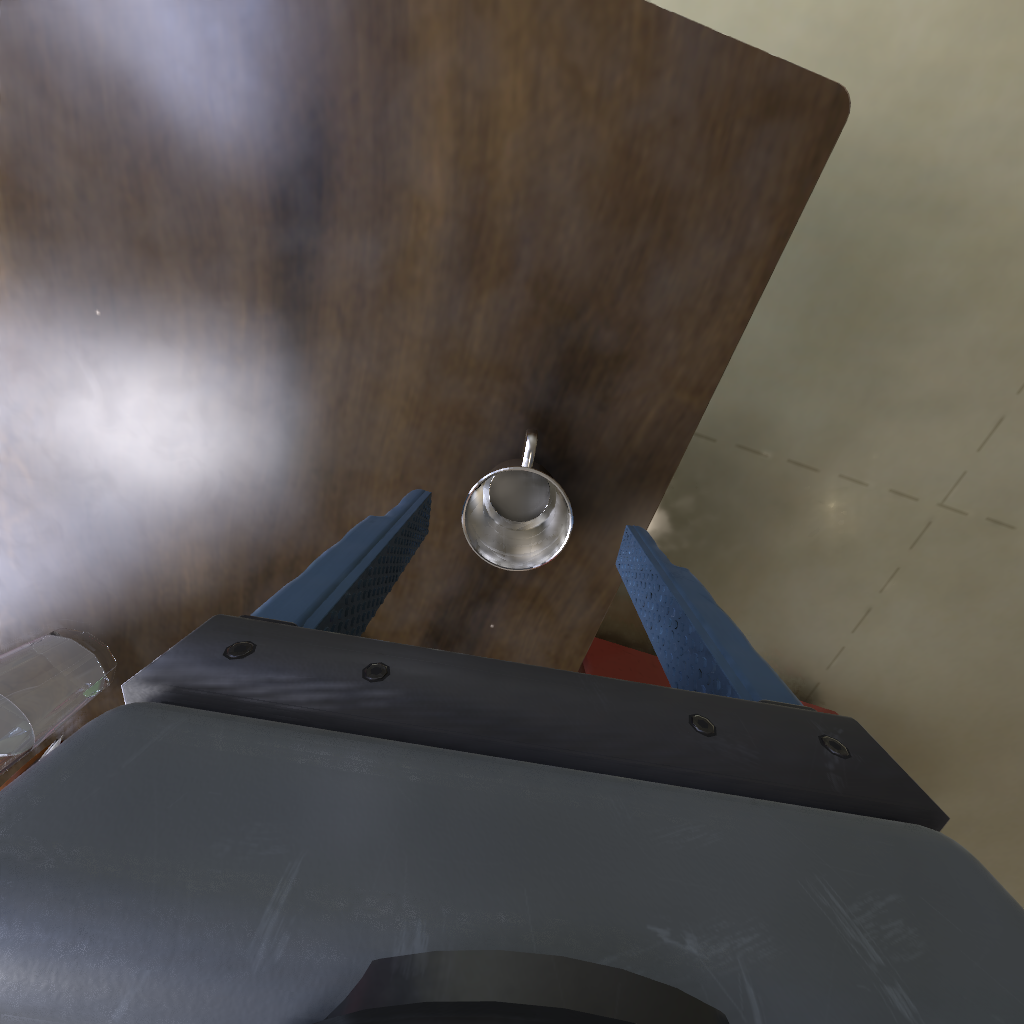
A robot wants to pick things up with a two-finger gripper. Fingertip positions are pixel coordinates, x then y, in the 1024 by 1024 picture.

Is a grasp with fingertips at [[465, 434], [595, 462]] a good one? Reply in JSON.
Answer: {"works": false, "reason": "slips"}

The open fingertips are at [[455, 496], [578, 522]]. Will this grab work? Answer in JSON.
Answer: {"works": true}

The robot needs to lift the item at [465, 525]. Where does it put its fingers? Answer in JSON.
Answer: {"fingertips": [[452, 497], [585, 509]]}

